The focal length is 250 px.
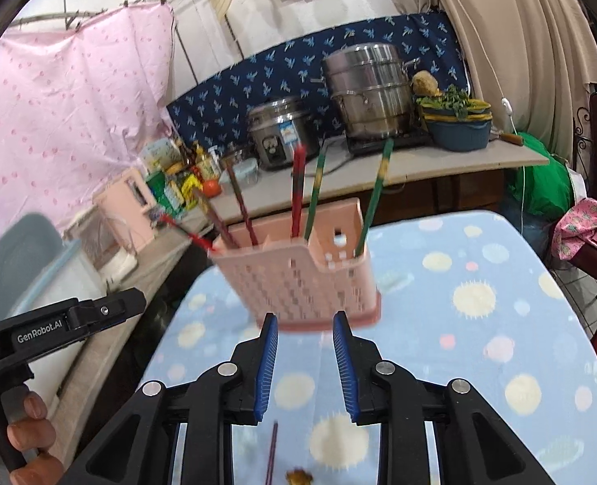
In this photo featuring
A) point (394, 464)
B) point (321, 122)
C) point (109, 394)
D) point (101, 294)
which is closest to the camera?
point (394, 464)

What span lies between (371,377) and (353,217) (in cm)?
23.0

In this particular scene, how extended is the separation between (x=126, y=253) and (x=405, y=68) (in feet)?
3.40

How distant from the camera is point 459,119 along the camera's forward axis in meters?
0.52

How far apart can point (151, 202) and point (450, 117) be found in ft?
3.00

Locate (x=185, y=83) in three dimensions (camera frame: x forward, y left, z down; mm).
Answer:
(1087, 617, -879)

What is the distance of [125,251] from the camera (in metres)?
0.63

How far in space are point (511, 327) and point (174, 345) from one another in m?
0.52

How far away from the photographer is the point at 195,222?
0.70m

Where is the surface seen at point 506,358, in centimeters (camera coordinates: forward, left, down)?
(18.3, -22.6, 12.2)

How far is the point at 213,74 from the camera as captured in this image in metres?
1.06

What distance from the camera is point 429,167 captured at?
57.5 cm

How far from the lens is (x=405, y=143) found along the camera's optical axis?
71.9cm

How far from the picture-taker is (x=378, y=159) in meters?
0.72

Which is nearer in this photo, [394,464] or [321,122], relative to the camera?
[394,464]

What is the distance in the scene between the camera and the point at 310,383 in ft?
0.86

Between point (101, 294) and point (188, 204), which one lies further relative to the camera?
point (188, 204)

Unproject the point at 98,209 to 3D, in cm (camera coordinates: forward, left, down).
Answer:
(56.1, 57.8, -10.5)

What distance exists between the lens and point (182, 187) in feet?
3.31

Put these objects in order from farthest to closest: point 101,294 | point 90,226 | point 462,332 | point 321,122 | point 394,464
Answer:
point 321,122, point 90,226, point 101,294, point 462,332, point 394,464

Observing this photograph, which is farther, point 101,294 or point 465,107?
point 465,107

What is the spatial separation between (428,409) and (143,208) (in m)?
0.86

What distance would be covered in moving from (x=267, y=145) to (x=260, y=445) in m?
0.88
